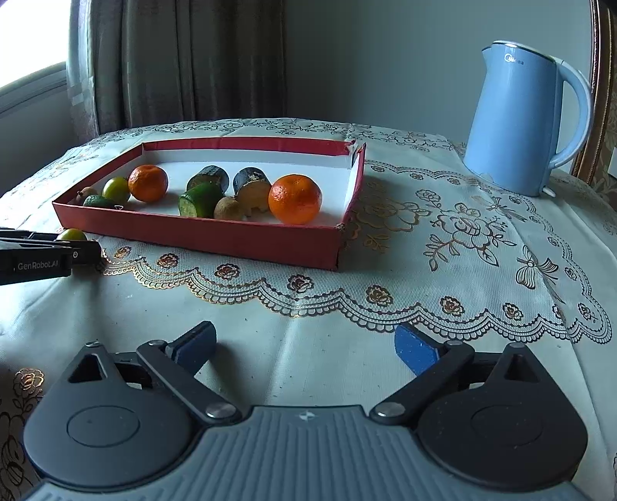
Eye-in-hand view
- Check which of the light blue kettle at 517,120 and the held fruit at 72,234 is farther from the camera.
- the light blue kettle
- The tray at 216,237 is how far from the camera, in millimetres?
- 197 mm
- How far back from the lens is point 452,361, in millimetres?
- 76 mm
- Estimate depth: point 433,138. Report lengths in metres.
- 0.512 m
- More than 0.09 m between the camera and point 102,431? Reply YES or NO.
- NO
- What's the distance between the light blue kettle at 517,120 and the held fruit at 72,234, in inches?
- 21.5 in
